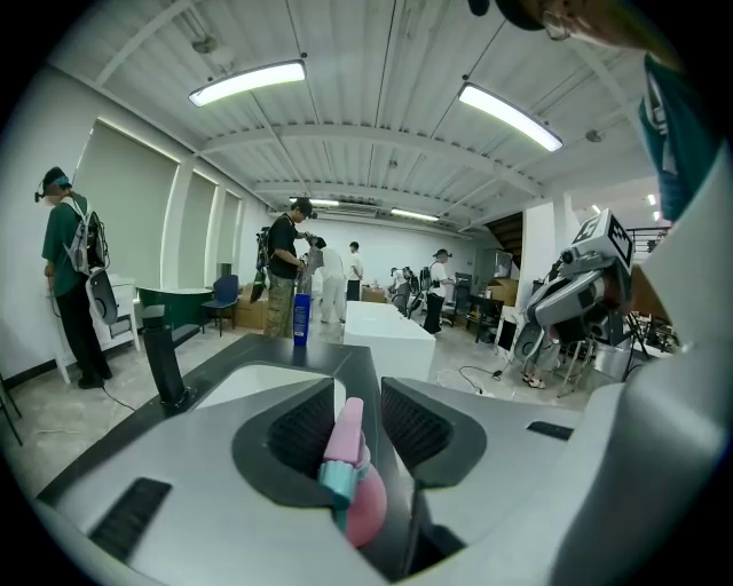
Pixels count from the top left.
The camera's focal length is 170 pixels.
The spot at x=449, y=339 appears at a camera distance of 318 centimetres.
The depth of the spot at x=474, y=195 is 317 centimetres.
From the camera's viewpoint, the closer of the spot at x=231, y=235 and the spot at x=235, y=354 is the spot at x=235, y=354.
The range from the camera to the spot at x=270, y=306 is 173 centimetres.
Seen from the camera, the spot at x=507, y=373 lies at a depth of 186 centimetres.
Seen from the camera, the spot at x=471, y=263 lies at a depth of 478 centimetres.
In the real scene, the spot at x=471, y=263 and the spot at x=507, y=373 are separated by 377 centimetres, point to point.
